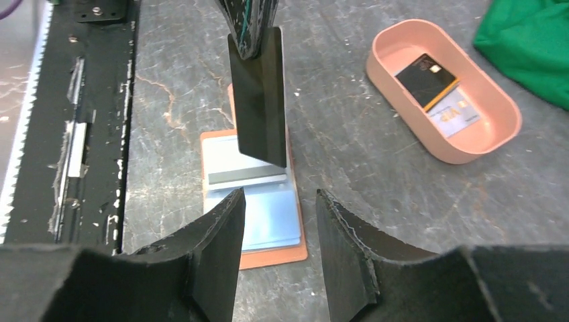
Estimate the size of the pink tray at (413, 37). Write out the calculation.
True span ≈ 19.5 cm
Opposite edges: (379, 33), (494, 149)
Apparent span = sqrt((494 - 379)^2 + (149 - 33)^2) = 163 px
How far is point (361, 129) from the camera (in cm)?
35.8
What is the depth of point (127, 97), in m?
0.37
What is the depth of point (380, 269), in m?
0.05
